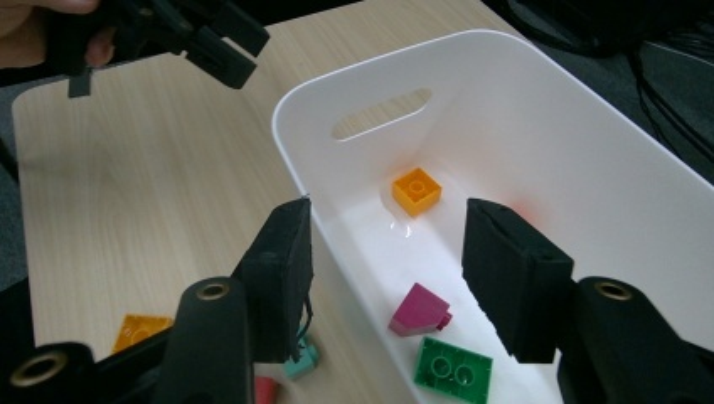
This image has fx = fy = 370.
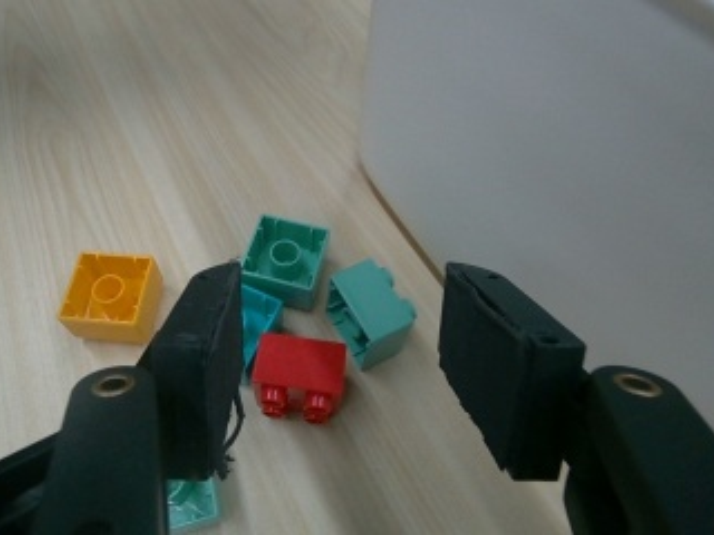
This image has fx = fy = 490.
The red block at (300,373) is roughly 3 cm across.
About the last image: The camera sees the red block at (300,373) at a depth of 17 cm.
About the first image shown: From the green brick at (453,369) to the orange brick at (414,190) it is 15 cm.
